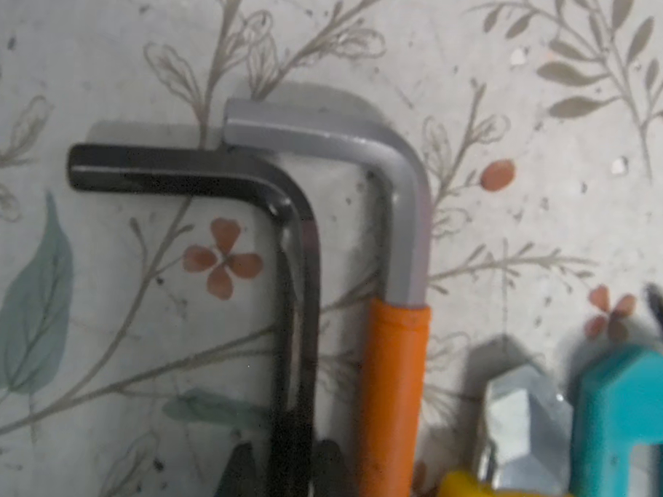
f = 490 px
* **the teal utility knife at (636,471) depth from viewpoint (inches):** 4.7
* **the black hex key at (188,177) z distance from camera (inches):** 3.3
* **point-to-point distance the black hex key at (188,177)–the orange-sleeved hex key at (393,380) (inches):** 2.0
* **the orange-sleeved hex key at (393,380) depth (from camera) (inches):** 3.7
